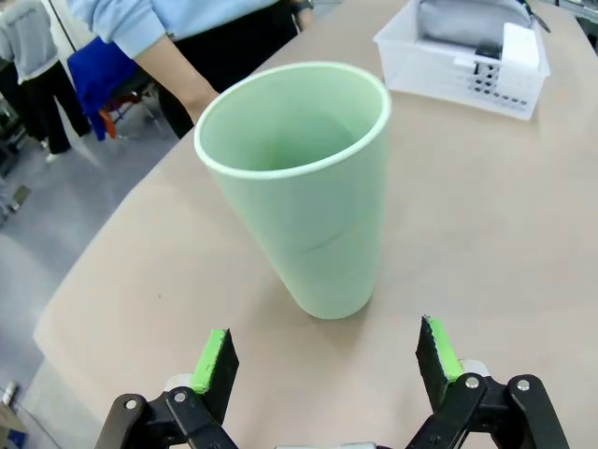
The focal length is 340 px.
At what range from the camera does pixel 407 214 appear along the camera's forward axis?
0.24m

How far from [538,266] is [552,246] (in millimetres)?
25

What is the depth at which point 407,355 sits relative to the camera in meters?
0.19

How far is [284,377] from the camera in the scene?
0.19 m

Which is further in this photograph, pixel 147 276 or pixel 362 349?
pixel 147 276

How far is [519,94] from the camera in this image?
276 mm

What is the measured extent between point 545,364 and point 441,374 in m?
0.14

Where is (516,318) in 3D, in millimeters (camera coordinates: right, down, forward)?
(144, 59, 187)

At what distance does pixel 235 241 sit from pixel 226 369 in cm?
14.2

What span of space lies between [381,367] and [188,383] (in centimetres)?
12.7

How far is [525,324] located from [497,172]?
13.4cm

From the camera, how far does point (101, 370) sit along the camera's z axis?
0.21m

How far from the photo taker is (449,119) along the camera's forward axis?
29.9cm

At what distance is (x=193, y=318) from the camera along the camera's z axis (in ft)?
0.73

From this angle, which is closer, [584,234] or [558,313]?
[558,313]

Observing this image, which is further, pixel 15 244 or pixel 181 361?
pixel 15 244

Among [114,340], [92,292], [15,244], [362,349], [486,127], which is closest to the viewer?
[362,349]

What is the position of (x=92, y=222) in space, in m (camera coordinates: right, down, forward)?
(-1.043, -0.038, 1.484)

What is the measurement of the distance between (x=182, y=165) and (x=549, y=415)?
0.33 m

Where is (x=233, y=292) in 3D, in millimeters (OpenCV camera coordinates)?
(-46, 44, 230)

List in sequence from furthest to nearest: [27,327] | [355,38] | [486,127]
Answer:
[27,327] → [355,38] → [486,127]

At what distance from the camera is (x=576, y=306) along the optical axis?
7.09 inches

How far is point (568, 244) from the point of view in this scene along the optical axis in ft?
0.68
